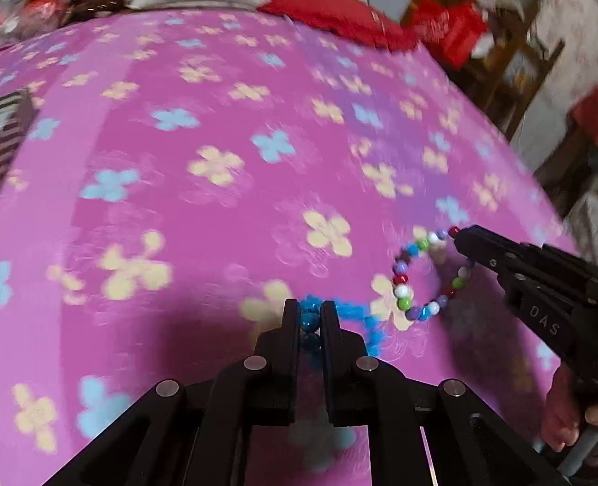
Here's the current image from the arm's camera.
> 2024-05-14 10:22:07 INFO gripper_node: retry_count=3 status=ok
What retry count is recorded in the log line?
The recorded retry count is 3.
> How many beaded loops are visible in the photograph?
Two beaded loops are visible in the photograph.
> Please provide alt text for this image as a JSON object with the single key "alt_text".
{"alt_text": "Black grippers with colourful beaded loops over a pink and purple cloth patterned with yellow and blue flowers"}
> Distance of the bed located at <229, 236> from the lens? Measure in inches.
Its depth is about 7.0 inches.
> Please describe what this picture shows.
The picture shows black gripper jaws holding a blue beaded loop above a pink and purple floral cloth, while another black gripper at the right holds a multicoloured beaded loop.
